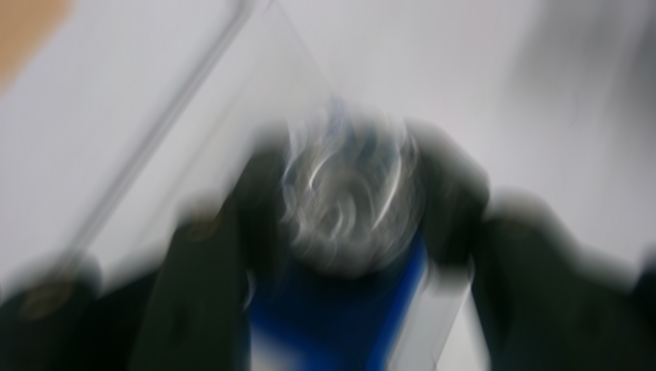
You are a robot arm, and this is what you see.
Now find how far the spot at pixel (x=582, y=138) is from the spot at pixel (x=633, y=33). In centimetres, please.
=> About 9.2 cm
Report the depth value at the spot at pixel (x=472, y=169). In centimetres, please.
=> About 20.7 cm
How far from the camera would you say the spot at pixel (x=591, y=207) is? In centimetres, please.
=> About 19.6 cm
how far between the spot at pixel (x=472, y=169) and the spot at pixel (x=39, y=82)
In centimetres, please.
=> About 30.8 cm
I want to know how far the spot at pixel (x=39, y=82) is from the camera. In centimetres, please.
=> About 24.2 cm
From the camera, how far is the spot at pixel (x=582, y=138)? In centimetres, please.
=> About 20.9 cm
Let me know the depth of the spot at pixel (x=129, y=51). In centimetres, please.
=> About 24.6 cm
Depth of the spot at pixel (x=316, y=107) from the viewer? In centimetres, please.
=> About 22.5 cm
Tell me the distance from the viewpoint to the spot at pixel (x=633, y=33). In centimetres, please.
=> About 22.9 cm
